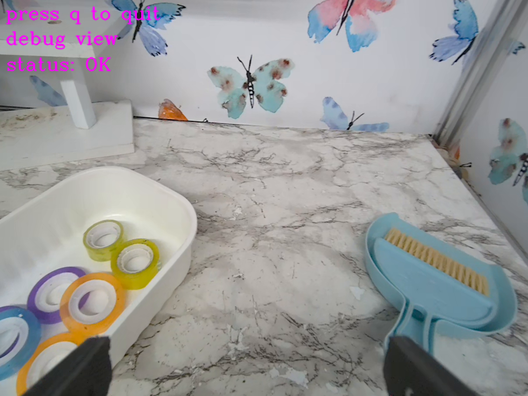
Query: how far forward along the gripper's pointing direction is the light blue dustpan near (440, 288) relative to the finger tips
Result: Approx. 16.1 cm
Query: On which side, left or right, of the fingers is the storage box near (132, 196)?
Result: Left
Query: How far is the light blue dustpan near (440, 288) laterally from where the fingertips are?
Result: Right by 20.0 cm
